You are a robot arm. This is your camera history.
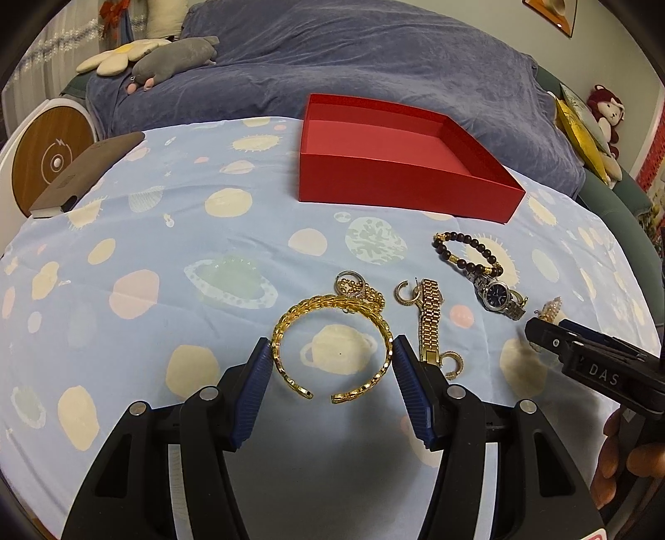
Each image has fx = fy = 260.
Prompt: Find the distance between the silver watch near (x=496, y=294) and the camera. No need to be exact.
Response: Approx. 17 cm.

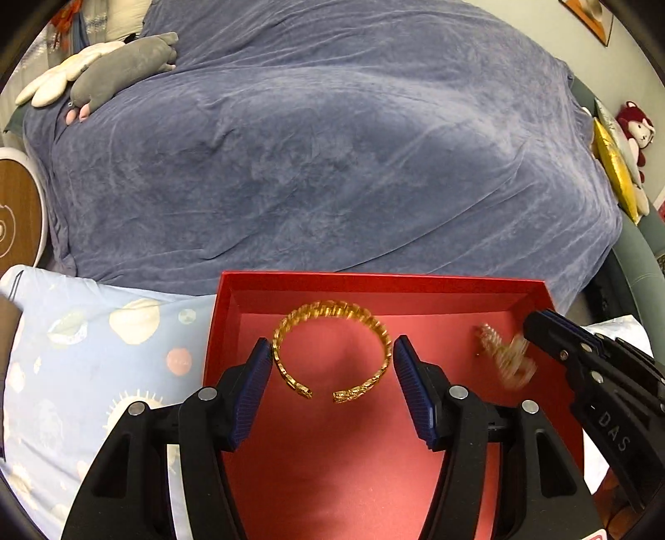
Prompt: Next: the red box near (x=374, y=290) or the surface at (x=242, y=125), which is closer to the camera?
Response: The red box near (x=374, y=290).

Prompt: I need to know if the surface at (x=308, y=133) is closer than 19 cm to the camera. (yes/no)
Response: No.

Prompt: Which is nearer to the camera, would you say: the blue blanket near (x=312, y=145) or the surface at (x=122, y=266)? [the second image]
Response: The blue blanket near (x=312, y=145).

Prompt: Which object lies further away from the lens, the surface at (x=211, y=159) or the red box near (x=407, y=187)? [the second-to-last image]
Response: The surface at (x=211, y=159).

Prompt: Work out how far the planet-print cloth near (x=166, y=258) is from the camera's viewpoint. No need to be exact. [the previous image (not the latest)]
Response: Approx. 17 cm.

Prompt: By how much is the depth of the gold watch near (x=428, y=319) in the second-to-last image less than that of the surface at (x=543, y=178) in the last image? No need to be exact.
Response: 31 cm.

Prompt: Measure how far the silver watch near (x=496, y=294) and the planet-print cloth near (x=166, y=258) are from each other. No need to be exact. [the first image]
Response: Approx. 26 cm.

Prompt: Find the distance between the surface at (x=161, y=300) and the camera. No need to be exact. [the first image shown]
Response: Approx. 15 cm.

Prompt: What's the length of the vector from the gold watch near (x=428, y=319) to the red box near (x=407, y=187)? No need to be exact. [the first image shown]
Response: Approx. 12 cm.

